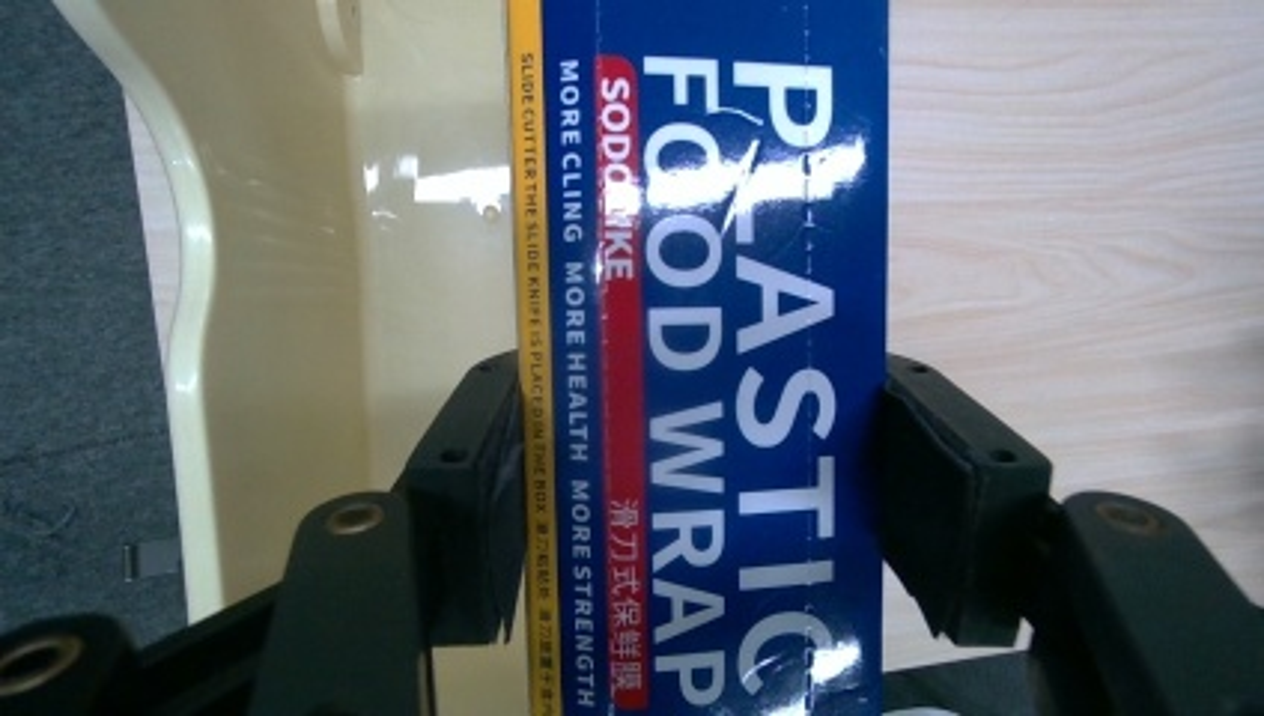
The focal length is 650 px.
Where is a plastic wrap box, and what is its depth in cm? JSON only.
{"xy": [713, 344], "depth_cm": 8.7}
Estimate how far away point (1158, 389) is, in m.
0.418
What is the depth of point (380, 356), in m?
0.336
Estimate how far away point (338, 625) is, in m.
0.053
